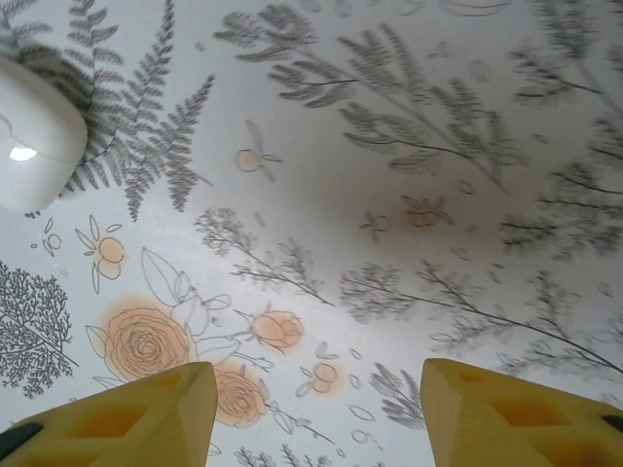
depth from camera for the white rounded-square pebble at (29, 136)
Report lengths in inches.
~4.8 in
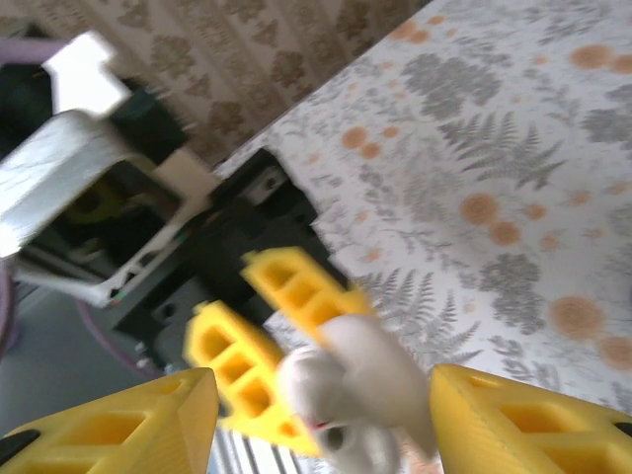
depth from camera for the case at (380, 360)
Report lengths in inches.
~4.0 in
